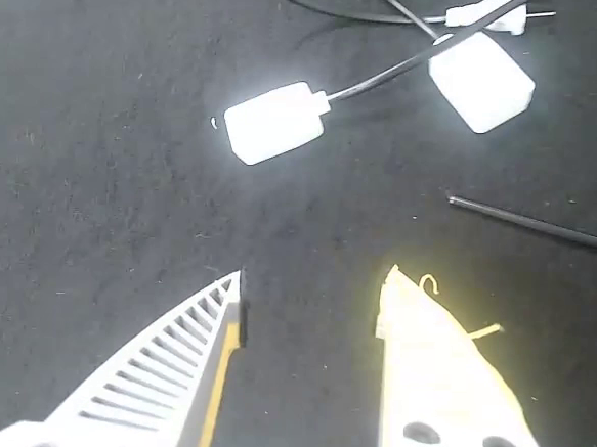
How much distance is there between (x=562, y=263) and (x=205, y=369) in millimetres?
185

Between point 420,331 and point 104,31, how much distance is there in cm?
32.8

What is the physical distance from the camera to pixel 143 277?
10.60 inches

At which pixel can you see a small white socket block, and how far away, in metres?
[272,120], 0.252 metres

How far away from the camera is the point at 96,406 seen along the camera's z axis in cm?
8.0

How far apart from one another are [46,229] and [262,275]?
0.499 feet

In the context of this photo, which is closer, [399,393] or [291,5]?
[399,393]

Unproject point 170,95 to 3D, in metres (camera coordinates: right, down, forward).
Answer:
(-0.083, -0.083, 0.301)

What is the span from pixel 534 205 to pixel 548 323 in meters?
0.055

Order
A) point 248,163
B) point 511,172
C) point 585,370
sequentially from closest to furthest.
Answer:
1. point 585,370
2. point 511,172
3. point 248,163

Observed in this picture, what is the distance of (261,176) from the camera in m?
0.267

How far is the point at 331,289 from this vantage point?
238mm

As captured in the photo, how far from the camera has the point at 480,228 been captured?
228 millimetres

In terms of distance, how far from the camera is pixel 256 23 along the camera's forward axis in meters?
0.299

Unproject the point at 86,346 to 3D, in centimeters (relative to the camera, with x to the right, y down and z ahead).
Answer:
(-12.1, 7.0, 26.7)

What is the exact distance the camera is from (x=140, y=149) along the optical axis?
295 millimetres

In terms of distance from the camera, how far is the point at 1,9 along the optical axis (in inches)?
14.67

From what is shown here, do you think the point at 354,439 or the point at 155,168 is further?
the point at 155,168
